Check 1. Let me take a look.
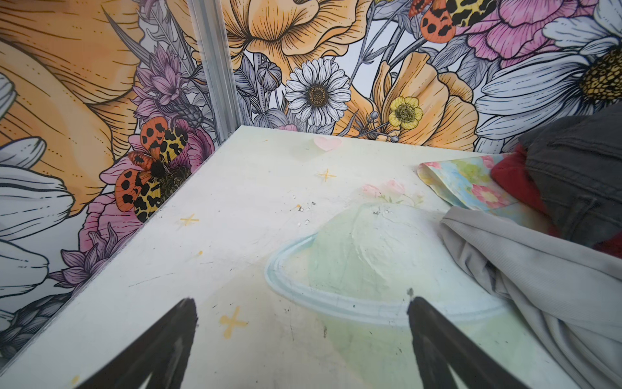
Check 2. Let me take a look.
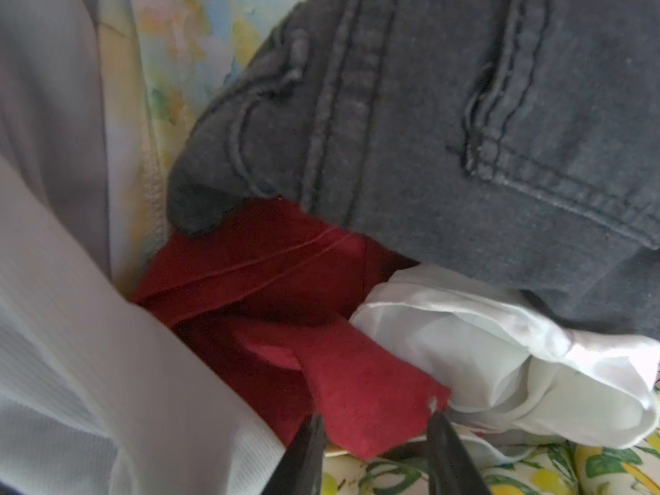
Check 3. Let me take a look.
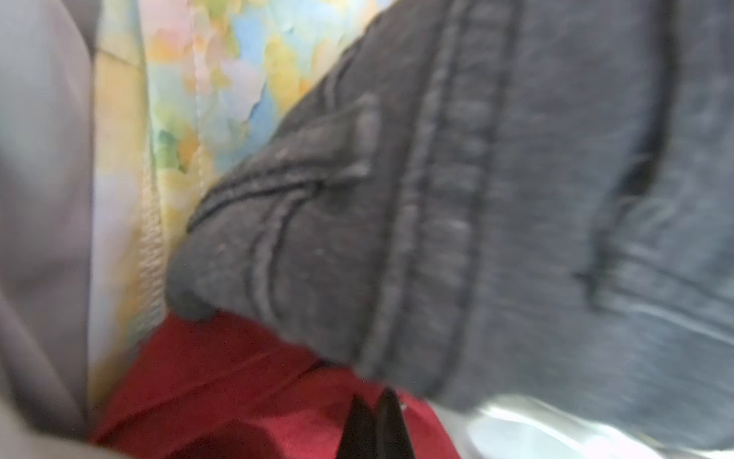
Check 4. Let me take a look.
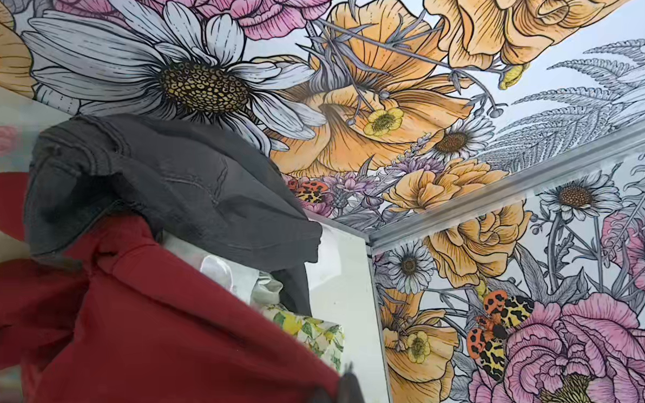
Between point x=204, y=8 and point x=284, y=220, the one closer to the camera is point x=204, y=8.
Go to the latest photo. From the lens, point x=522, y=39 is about 43.5 cm away.
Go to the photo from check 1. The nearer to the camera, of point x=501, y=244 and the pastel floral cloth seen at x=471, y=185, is point x=501, y=244.
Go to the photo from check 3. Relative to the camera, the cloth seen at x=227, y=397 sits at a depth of 8.1 cm.
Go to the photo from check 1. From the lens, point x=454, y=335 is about 7.0 cm away.
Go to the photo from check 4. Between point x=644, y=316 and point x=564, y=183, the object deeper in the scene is point x=564, y=183.
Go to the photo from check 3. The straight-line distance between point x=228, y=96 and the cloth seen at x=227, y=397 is 7.2 cm.
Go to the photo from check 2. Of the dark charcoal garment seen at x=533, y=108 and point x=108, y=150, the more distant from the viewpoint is point x=108, y=150.
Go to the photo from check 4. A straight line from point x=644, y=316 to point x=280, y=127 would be 62.8 cm long.
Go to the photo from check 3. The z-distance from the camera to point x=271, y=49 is 10.0 cm.
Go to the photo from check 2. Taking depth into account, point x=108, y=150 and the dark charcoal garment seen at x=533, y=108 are 11.3 cm apart.
